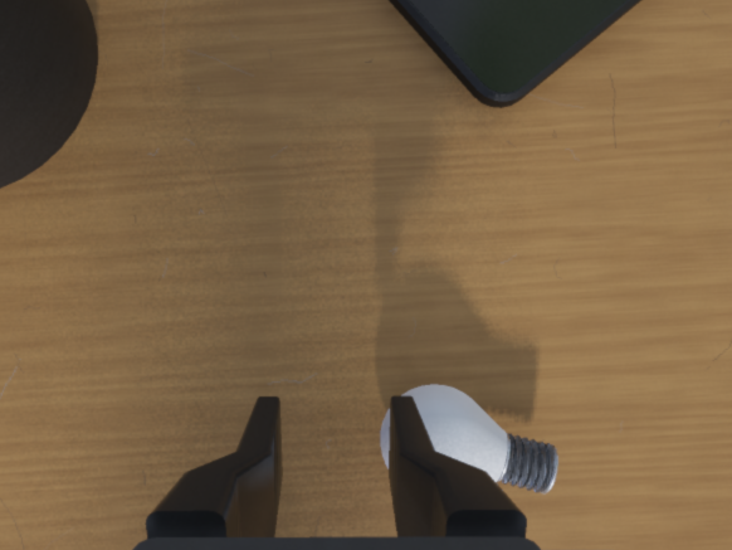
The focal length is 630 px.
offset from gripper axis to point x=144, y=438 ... 57 mm to the left; 20 mm down.
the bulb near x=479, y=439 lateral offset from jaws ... 37 mm to the right.
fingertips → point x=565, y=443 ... 77 mm.
